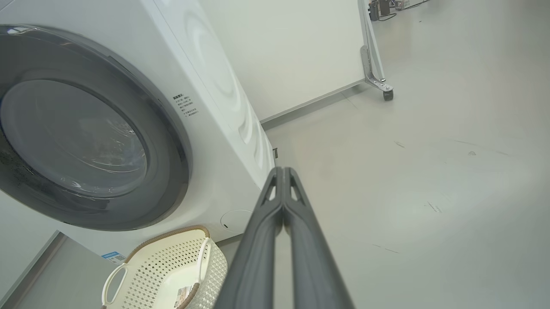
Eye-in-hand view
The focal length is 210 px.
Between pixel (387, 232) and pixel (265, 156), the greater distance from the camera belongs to pixel (265, 156).
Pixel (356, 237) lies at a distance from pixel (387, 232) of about 2.9 inches.
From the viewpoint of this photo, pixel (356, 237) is 20.7 inches away.
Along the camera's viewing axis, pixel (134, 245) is 23.8 inches out.
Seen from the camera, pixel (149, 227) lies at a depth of 22.1 inches.
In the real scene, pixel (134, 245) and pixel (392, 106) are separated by 41.1 inches, point to point.
